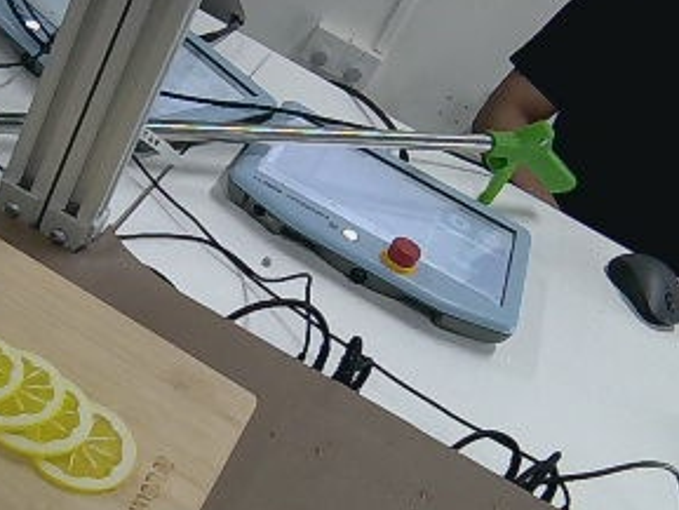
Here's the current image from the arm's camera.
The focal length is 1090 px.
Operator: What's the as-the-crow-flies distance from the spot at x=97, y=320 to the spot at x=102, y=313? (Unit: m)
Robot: 0.008 meters
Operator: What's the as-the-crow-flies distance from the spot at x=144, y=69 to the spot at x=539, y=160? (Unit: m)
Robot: 0.708 meters
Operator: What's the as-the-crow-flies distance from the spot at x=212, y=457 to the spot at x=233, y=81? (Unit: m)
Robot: 0.645 meters
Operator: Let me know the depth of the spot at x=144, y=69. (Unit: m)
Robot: 0.591 meters
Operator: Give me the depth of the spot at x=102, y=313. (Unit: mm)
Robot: 604 millimeters
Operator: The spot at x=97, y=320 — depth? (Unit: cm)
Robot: 59.6 centimeters
